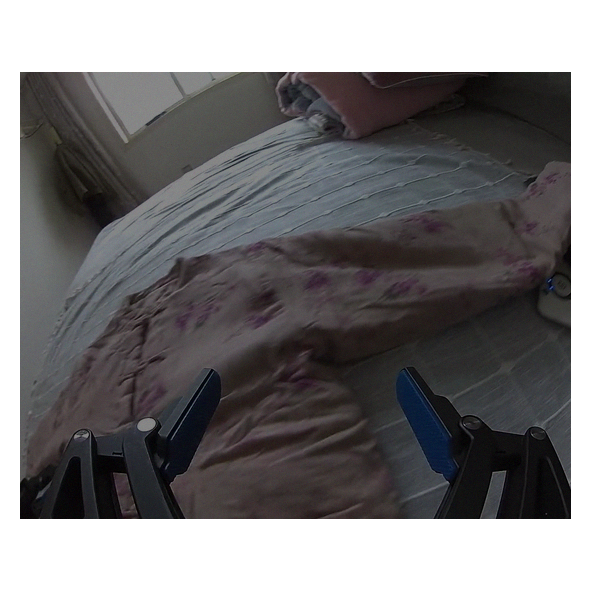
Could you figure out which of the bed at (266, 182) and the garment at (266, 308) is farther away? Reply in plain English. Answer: The bed is farther.
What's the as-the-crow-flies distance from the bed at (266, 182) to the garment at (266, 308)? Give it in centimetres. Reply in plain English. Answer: Straight line: 46.6 cm.
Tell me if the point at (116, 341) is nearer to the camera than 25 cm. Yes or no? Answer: No.
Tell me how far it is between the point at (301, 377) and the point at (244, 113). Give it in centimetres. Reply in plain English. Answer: Close to 237.2 cm.
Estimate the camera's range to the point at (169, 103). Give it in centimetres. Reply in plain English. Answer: Around 167.6 cm.
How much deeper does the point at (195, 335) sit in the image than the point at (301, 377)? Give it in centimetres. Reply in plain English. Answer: My estimate is 11.0 cm.
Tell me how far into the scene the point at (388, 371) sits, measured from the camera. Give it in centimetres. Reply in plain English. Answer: The camera is 22.3 cm from the point at (388, 371).
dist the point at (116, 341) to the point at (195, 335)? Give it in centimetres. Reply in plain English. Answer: That's roughly 21.2 cm.
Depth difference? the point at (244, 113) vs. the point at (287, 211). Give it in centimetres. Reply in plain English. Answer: Around 134.6 cm deeper.
